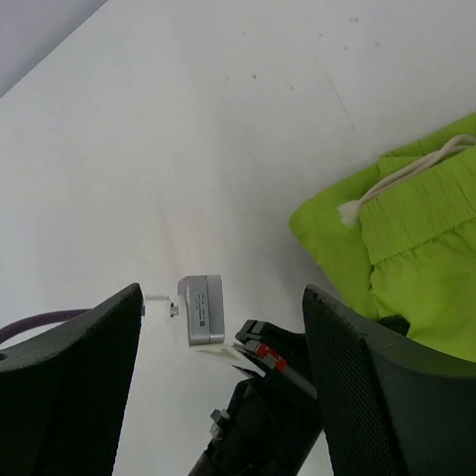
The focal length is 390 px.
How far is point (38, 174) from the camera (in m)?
0.614
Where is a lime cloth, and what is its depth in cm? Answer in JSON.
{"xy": [457, 269], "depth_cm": 29.8}
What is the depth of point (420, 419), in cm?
6.5
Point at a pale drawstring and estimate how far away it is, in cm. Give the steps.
Location: (398, 178)
Endpoints: (341, 218), (469, 135)
Span in the image = sqrt((469 - 341)**2 + (218 - 135)**2) = 153 px
True span ~ 12.0 cm
Distance from the camera = focal length * true span / span in the image = 390 * 12.0 / 153 = 30.6 cm
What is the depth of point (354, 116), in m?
0.381
